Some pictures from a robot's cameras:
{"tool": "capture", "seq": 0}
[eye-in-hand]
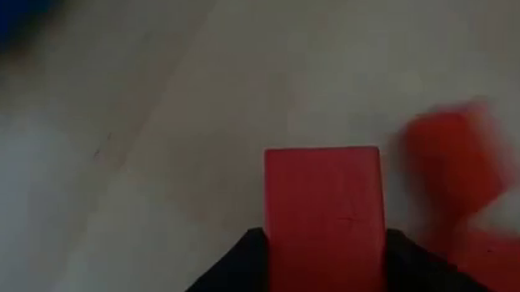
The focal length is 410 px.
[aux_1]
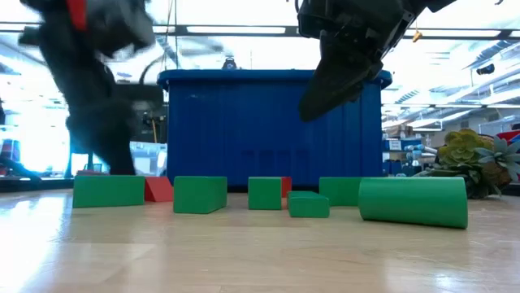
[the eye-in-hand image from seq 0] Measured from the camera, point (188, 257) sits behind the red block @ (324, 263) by 1.6 inches.
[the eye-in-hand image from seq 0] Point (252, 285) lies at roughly 2.9 inches from the camera.
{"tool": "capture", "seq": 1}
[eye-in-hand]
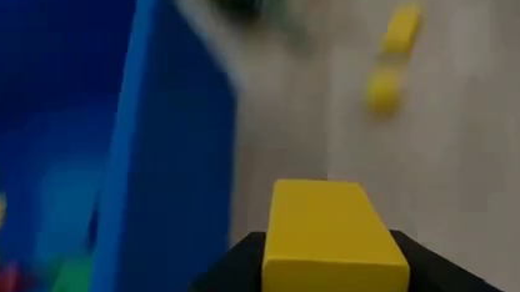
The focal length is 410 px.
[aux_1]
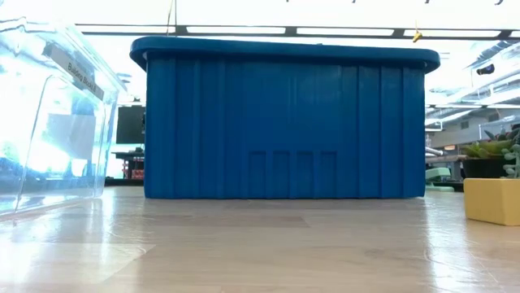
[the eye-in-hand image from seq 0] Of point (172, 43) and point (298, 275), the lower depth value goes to point (298, 275).
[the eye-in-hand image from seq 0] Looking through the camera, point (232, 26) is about 5.7 inches away.
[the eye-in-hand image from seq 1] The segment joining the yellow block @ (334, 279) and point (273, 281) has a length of 0.5 inches.
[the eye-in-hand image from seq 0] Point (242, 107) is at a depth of 5.4 inches.
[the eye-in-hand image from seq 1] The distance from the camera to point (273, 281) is 3.0 inches.
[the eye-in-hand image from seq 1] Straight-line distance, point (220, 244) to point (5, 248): 11.2 inches.
